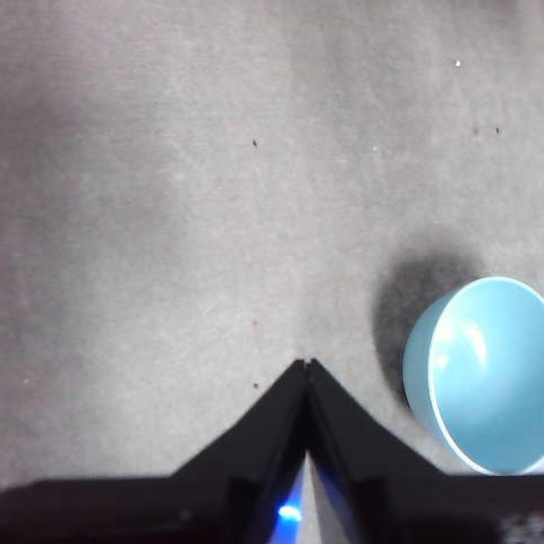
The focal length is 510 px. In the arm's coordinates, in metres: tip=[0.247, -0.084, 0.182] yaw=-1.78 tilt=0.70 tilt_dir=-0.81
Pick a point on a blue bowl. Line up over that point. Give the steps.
Blue bowl: at (486, 359)
Spot straight below the gripper: (169, 386)
Gap right in the picture ≈ 0.226 m
Gap up in the picture ≈ 0.016 m
Picture right, in the arm's axes = (cos(yaw), sin(yaw)) = (cos(-1.78), sin(-1.78)) = (-0.208, -0.978)
Picture up, in the arm's axes = (-sin(yaw), cos(yaw)) = (0.978, -0.208)
Move = gap right × picture right + gap up × picture up = 0.226 × (-0.208, -0.978) + 0.016 × (0.978, -0.208) = (-0.031, -0.224) m
Goal = tip + move = (0.247, -0.084) + (-0.031, -0.224) = (0.216, -0.308) m
Distance to move = √((-0.031)² + (-0.224)²) = 0.226 m
Lined up before the move (within 0.02 m)? 0.226 ≥ 0.02, so no
